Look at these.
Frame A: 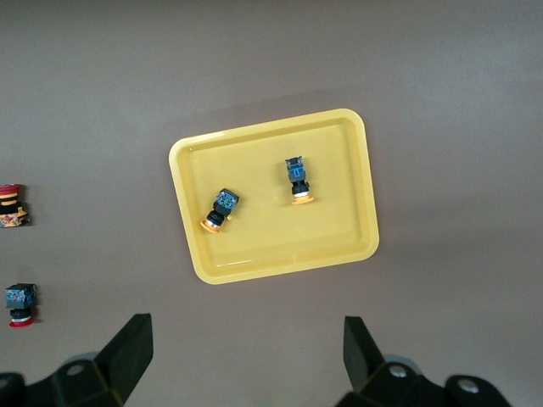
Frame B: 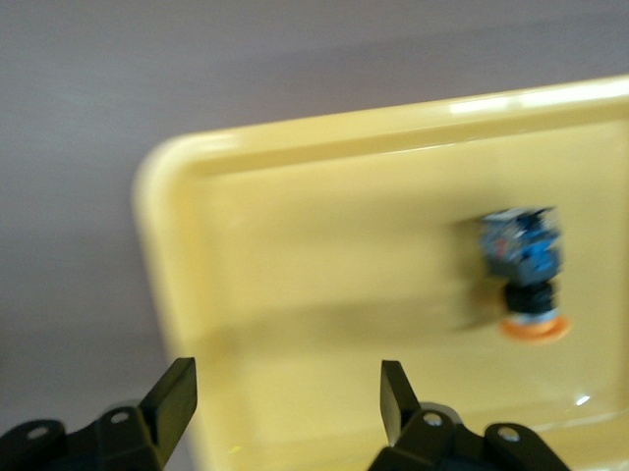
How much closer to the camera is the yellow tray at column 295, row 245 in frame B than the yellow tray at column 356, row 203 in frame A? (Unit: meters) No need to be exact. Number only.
0.35
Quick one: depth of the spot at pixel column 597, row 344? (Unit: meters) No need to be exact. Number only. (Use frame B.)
0.27
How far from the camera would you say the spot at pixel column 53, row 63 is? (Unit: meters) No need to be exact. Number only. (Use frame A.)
0.56
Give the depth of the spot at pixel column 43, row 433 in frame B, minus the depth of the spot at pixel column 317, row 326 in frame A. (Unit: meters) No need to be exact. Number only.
-0.53
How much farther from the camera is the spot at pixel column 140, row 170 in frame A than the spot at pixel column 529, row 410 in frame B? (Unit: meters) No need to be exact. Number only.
0.31
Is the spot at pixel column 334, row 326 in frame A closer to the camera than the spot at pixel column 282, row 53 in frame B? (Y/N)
N
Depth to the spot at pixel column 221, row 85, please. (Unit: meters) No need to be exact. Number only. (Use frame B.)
0.22
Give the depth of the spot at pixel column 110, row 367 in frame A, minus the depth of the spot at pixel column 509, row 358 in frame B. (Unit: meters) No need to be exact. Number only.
-0.15
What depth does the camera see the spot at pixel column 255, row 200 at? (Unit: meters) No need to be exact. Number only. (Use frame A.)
0.59
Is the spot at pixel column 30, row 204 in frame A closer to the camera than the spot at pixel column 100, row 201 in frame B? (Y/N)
N
